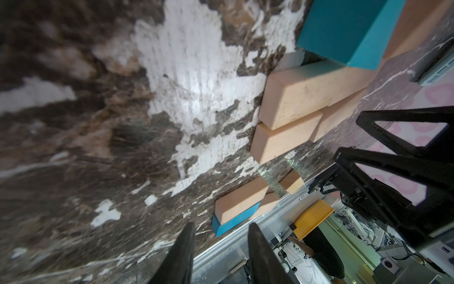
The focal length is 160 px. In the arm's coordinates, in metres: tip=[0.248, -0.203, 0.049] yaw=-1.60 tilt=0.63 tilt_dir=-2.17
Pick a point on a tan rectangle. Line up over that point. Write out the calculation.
Tan rectangle: at (248, 194)
Going straight down, the gripper lands at: (195, 181)
Offset right in the picture ≈ 0.047 m
Offset up in the picture ≈ -0.047 m
Picture right, in the arm's axes = (cos(yaw), sin(yaw)) = (cos(-1.60), sin(-1.60)) = (-0.029, -1.000)
Picture up, in the arm's axes = (-sin(yaw), cos(yaw)) = (1.000, -0.029)
Move = offset right · picture right + offset up · picture up = 0.047 · (-0.029, -1.000) + (-0.047) · (1.000, -0.029) = (-0.048, -0.046) m
Target = tip + move = (0.248, -0.203) + (-0.048, -0.046) = (0.200, -0.249) m
Length of the move = √((-0.048)² + (-0.046)²) = 0.066 m
Lined up before moving (within 0.02 m)? 0.066 ≥ 0.02, so no
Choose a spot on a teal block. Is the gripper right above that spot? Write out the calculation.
Teal block: at (347, 28)
Going straight down, the gripper lands at: (195, 181)
Offset right in the picture ≈ 0.071 m
Offset up in the picture ≈ 0.087 m
Picture right, in the arm's axes = (cos(yaw), sin(yaw)) = (cos(-1.60), sin(-1.60)) = (-0.029, -1.000)
Picture up, in the arm's axes = (-sin(yaw), cos(yaw)) = (1.000, -0.029)
Move = offset right · picture right + offset up · picture up = 0.071 · (-0.029, -1.000) + 0.087 · (1.000, -0.029) = (0.085, -0.074) m
Target = tip + move = (0.248, -0.203) + (0.085, -0.074) = (0.333, -0.277) m
Length of the move = √(0.085² + (-0.074)²) = 0.113 m
Lined up (within 0.02 m)? 0.113 ≥ 0.02, so no
